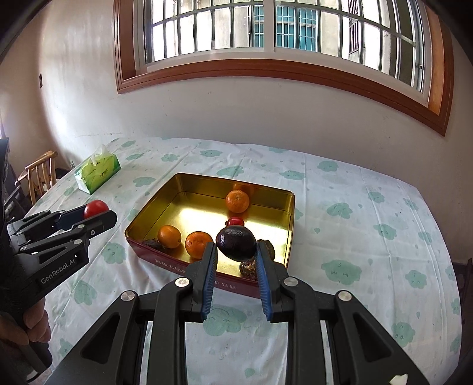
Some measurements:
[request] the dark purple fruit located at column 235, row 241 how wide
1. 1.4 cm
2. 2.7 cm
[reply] 2
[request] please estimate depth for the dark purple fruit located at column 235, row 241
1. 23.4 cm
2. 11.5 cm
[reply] 2
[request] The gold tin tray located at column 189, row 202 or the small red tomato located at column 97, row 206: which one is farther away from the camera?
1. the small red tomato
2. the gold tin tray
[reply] 2
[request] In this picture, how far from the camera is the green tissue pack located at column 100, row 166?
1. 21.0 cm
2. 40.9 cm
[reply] 2
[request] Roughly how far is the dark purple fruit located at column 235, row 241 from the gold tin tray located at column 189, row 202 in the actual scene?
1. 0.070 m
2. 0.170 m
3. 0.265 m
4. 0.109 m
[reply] 3
